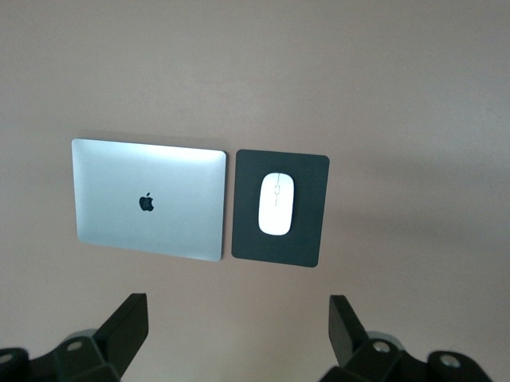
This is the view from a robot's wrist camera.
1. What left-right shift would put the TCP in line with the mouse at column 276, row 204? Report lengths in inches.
1.7 inches to the right
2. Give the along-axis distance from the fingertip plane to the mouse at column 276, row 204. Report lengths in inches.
Roughly 15.1 inches
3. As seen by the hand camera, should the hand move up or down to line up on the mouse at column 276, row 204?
Up
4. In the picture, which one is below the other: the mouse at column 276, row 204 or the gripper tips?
The gripper tips
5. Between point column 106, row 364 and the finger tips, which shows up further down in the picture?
Point column 106, row 364
